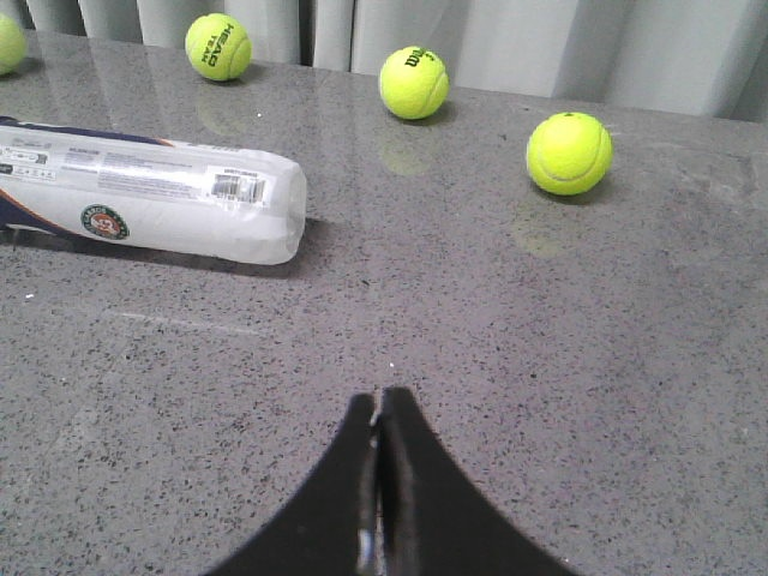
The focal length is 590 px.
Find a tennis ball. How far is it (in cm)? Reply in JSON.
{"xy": [569, 153], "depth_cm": 46.7}
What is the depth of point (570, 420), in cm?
32.2
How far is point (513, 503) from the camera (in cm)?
28.3
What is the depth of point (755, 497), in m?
0.29
